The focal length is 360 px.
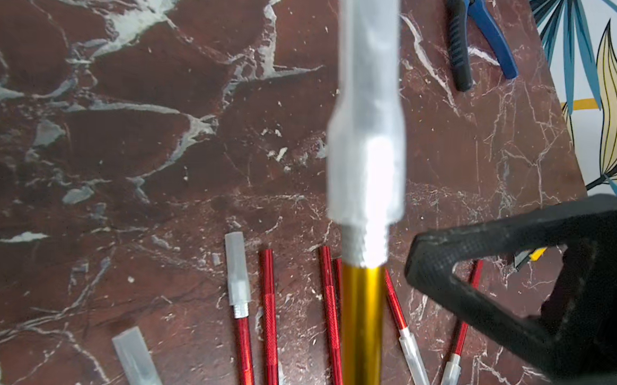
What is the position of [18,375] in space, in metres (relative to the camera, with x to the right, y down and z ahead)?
(-0.127, 0.077, 0.172)

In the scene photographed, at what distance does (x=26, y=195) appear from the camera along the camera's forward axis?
0.19 m

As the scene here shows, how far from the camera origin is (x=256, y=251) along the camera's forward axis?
235 mm

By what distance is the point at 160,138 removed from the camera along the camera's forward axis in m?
0.22

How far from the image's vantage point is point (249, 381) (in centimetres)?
20.9

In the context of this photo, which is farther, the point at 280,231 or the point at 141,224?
the point at 280,231

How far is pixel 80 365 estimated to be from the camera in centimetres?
18.3

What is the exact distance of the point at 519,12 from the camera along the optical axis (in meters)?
0.50

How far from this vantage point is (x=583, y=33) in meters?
0.52

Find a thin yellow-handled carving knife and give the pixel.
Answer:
(362, 336)

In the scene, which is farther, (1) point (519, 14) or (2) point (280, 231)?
(1) point (519, 14)

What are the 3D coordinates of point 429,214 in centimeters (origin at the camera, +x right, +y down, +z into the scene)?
(11.4, 2.0, 32.2)

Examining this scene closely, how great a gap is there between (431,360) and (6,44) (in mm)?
334

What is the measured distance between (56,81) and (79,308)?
110 millimetres

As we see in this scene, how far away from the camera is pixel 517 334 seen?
0.362 feet

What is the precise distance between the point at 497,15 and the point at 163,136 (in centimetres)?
46.0

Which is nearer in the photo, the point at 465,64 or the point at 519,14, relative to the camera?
the point at 465,64

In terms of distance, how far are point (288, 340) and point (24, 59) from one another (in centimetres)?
20.1
